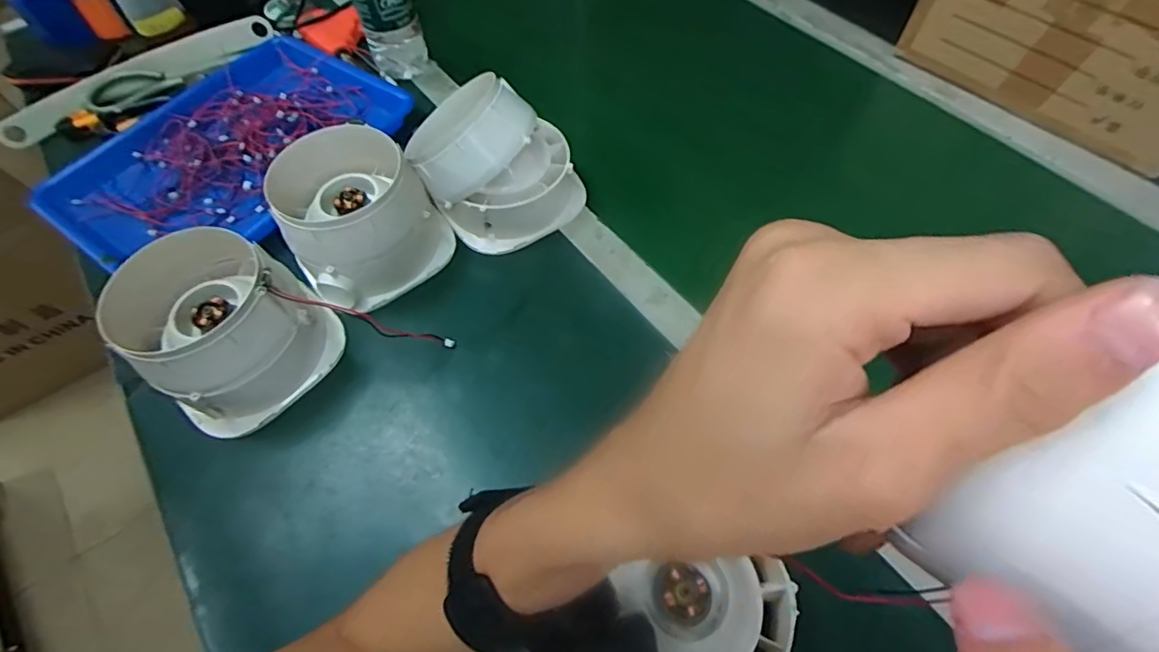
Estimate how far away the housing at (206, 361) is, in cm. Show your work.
Edges: (137, 250), (299, 399)
Actual size ≈ 17.5 cm
Apparent size = √((299 - 137)² + (399 - 250)²) = 220 px
Focal length ≈ 540 px
Depth = focal length × actual size / apparent size = 540 × 17.5 / 220 = 43.0 cm
